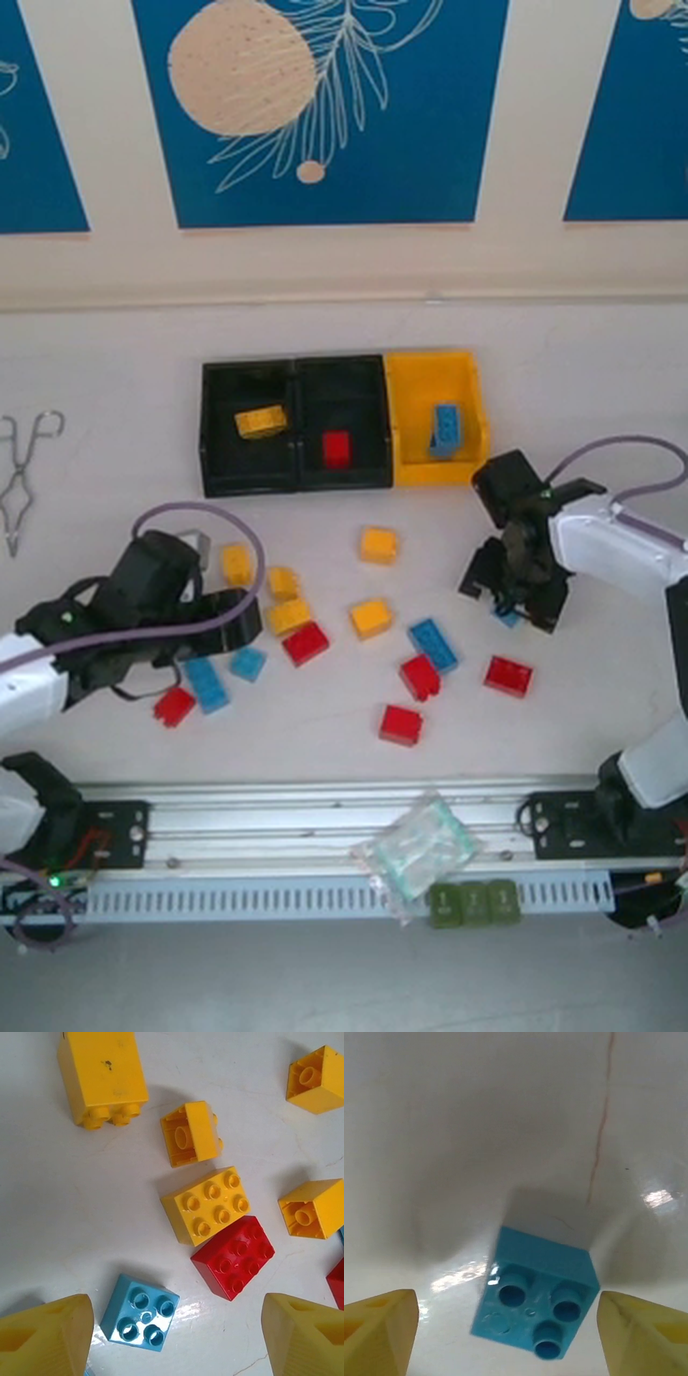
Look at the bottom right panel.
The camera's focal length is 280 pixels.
With the gripper opened to 80 mm, will the blue brick located at (538,1275) fit between the fingers? (yes/no) Answer: Yes.
